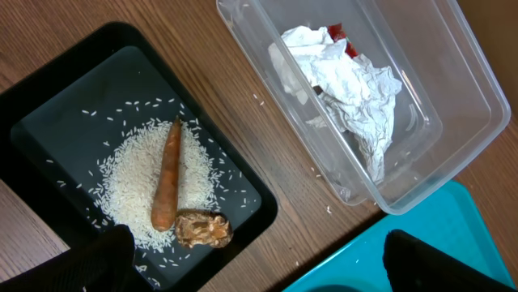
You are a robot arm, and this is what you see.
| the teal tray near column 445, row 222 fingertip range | 412 millimeters |
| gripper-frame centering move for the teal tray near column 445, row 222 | right: 278 millimeters, then down: 201 millimeters |
